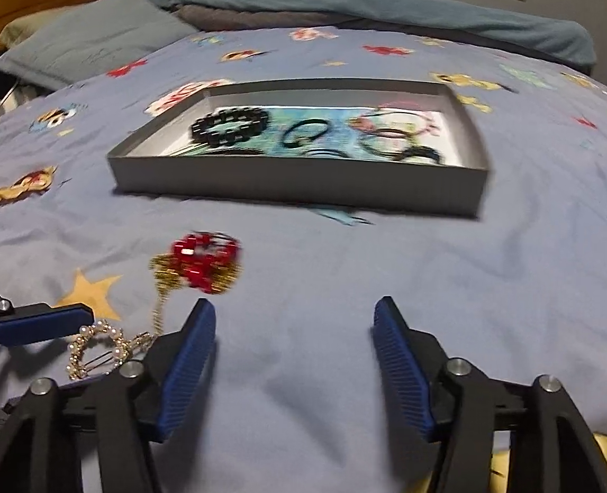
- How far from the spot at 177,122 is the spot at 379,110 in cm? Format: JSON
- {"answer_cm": 22.4}
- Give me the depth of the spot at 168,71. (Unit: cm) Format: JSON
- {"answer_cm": 58.4}
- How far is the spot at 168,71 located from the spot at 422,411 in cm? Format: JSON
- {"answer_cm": 73.5}
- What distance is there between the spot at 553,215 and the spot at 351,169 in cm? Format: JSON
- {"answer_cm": 15.3}
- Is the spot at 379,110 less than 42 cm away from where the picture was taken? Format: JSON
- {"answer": true}
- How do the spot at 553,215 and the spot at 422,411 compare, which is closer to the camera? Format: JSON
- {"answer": "spot at 422,411"}
